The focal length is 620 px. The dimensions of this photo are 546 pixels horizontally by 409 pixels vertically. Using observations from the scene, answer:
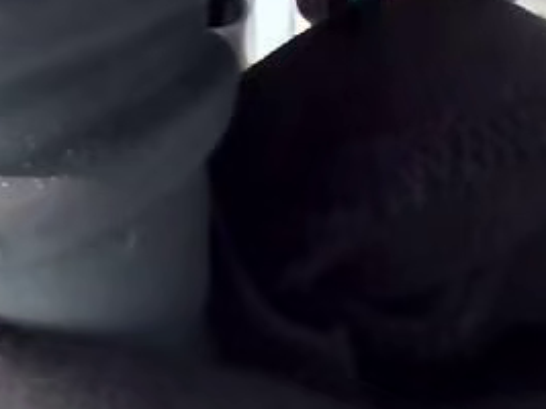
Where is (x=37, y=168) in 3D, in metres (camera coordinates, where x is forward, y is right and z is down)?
(0.052, -0.020, -0.003)

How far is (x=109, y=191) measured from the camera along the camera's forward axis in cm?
5.4

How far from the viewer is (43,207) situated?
52 mm

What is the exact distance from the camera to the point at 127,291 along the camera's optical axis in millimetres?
61

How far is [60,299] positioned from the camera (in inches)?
2.34

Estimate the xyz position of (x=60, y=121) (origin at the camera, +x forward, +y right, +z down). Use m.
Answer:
(0.051, -0.018, -0.007)

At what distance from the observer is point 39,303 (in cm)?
6.0

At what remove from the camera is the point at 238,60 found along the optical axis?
0.07 meters

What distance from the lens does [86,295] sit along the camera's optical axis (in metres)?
0.06

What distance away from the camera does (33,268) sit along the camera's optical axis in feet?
0.18

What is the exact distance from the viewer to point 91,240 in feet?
0.18

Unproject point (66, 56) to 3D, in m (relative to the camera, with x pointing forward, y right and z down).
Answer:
(0.047, -0.016, -0.011)
